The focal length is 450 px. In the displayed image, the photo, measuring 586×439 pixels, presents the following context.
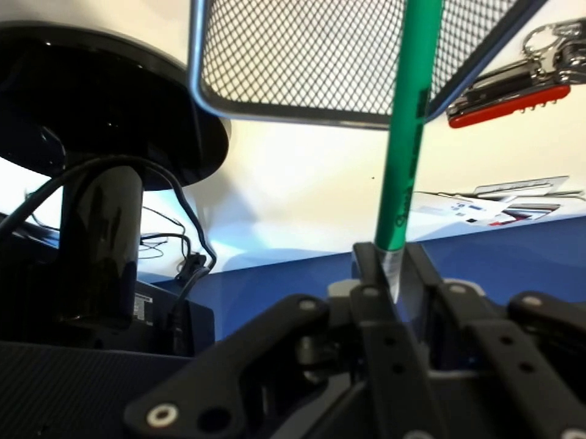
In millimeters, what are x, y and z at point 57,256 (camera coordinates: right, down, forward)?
(-155, 25, 299)

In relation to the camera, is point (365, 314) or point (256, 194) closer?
point (365, 314)

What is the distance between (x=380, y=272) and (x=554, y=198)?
545 mm

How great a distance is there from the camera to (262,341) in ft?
0.343

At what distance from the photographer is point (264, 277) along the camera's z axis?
801 millimetres

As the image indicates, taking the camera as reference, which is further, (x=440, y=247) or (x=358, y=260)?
(x=440, y=247)

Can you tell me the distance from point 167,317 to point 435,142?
307mm

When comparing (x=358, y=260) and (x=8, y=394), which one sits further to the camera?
(x=8, y=394)

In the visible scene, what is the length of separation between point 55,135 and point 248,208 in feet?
0.799

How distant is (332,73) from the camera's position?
0.176 metres

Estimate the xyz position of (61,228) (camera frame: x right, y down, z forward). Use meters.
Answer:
(-0.156, 0.006, 0.306)

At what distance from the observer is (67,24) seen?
26.6 cm

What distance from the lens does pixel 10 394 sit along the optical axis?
22.4 cm

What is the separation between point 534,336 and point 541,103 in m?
0.292

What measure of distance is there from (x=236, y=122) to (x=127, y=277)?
0.147 m

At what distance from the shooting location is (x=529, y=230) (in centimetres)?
68.7

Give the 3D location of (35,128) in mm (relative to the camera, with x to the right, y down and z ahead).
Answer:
(-189, -67, 335)

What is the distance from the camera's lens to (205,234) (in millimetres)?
625

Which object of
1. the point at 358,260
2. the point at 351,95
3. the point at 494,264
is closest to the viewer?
the point at 358,260

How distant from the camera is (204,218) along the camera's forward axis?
22.28 inches

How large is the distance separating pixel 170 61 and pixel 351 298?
0.236 m

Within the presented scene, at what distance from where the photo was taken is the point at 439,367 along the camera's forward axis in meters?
0.126

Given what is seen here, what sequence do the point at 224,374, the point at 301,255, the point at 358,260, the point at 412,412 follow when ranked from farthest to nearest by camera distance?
the point at 301,255 → the point at 358,260 → the point at 224,374 → the point at 412,412
